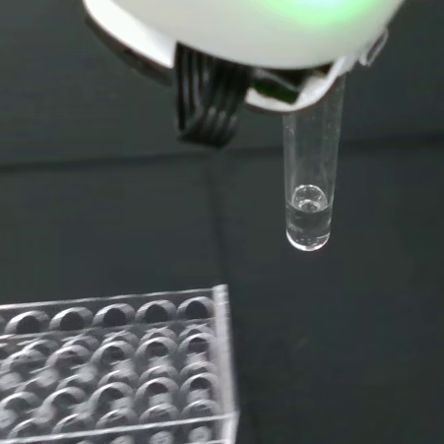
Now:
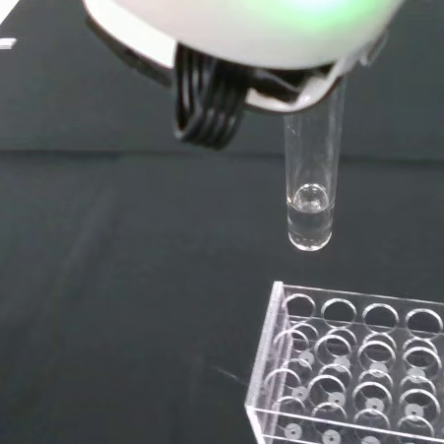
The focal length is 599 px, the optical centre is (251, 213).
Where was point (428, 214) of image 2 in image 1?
[8, 219]
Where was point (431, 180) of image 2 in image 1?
[15, 186]
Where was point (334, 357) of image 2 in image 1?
out of view
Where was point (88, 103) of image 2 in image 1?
out of view
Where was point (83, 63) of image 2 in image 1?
out of view
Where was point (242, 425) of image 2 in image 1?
out of view
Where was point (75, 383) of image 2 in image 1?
out of view
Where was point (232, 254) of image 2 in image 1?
out of view
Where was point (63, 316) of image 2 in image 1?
out of view
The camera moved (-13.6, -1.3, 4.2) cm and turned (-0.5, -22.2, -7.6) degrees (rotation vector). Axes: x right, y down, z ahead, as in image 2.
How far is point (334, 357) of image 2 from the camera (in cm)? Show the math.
Match in image 1: out of view, so can't triangulate
Depth ≈ 40.4 cm
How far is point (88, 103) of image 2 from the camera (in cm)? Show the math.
Match in image 1: out of view, so can't triangulate
Depth ≈ 63.5 cm
